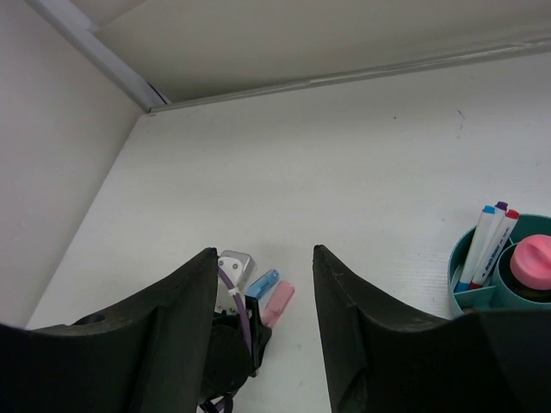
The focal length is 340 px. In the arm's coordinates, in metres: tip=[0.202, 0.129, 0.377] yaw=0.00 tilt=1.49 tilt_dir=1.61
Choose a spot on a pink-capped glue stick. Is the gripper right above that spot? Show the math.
Pink-capped glue stick: at (529, 258)
Going straight down, the gripper lands at: (386, 376)
Error right in the picture ≈ 0.155 m
Error up in the picture ≈ 0.062 m
Picture right, in the arm's axes = (cos(yaw), sin(yaw)) = (cos(0.00), sin(0.00)) = (1.000, 0.000)
Picture up, in the arm's axes = (-sin(yaw), cos(yaw)) = (0.000, 1.000)
Move = error right × picture right + error up × picture up = 0.155 × (1.000, 0.000) + 0.062 × (0.000, 1.000) = (0.155, 0.062) m
Goal = tip + move = (0.202, 0.129) + (0.155, 0.062) = (0.357, 0.191) m
Distance to move = √(0.155² + 0.062²) = 0.167 m
Lined up (within 0.02 m)? 0.167 ≥ 0.02, so no
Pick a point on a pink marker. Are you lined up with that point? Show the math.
Pink marker: at (278, 303)
Going straight down, the gripper lands at: (386, 376)
Error right in the picture ≈ -0.139 m
Error up in the picture ≈ 0.109 m
Picture right, in the arm's axes = (cos(yaw), sin(yaw)) = (cos(0.00), sin(0.00)) = (1.000, 0.000)
Picture up, in the arm's axes = (-sin(yaw), cos(yaw)) = (0.000, 1.000)
Move = error right × picture right + error up × picture up = -0.139 × (1.000, 0.000) + 0.109 × (0.000, 1.000) = (-0.139, 0.109) m
Goal = tip + move = (0.202, 0.129) + (-0.139, 0.109) = (0.063, 0.238) m
Distance to move = √((-0.139)² + 0.109²) = 0.177 m
Lined up (within 0.02 m)? 0.177 ≥ 0.02, so no
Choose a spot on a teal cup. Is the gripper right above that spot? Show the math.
Teal cup: at (482, 292)
Going straight down, the gripper lands at: (386, 376)
Error right in the picture ≈ 0.121 m
Error up in the picture ≈ 0.059 m
Picture right, in the arm's axes = (cos(yaw), sin(yaw)) = (cos(0.00), sin(0.00)) = (1.000, 0.000)
Picture up, in the arm's axes = (-sin(yaw), cos(yaw)) = (0.000, 1.000)
Move = error right × picture right + error up × picture up = 0.121 × (1.000, 0.000) + 0.059 × (0.000, 1.000) = (0.121, 0.059) m
Goal = tip + move = (0.202, 0.129) + (0.121, 0.059) = (0.323, 0.188) m
Distance to move = √(0.121² + 0.059²) = 0.135 m
Lined up (within 0.02 m)? 0.135 ≥ 0.02, so no
